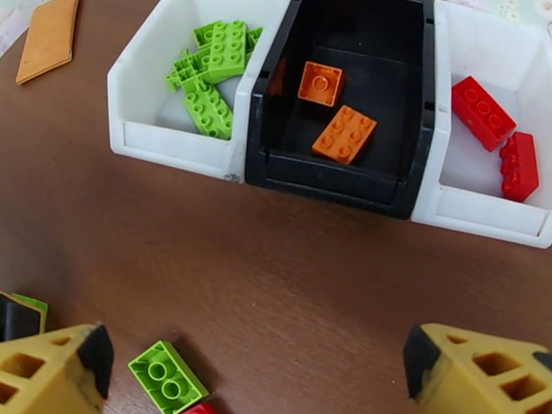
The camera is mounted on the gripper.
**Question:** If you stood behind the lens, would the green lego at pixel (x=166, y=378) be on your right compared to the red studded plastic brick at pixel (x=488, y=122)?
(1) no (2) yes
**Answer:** (1) no

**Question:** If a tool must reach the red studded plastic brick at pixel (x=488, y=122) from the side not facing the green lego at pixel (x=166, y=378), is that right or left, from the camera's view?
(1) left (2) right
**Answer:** (2) right

